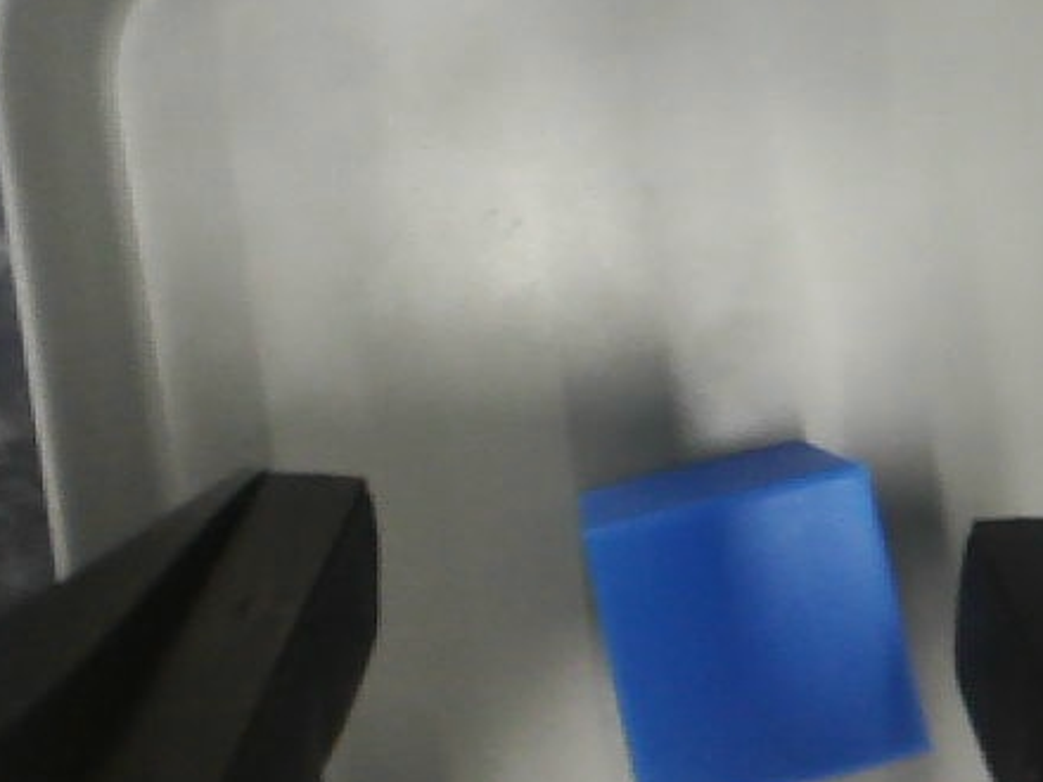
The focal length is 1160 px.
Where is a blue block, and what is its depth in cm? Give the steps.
Location: (743, 577)
Opposite edges: (610, 659), (894, 594)
Size in pixels = √((894 - 610)² + (659 - 594)²) = 291 px
Real size ≈ 3.4 cm
Depth = focal length × real size / size in pixels = 1160 × 3.4 / 291 = 13.6 cm
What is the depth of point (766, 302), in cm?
17.6
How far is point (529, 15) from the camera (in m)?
0.169
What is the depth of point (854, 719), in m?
0.135
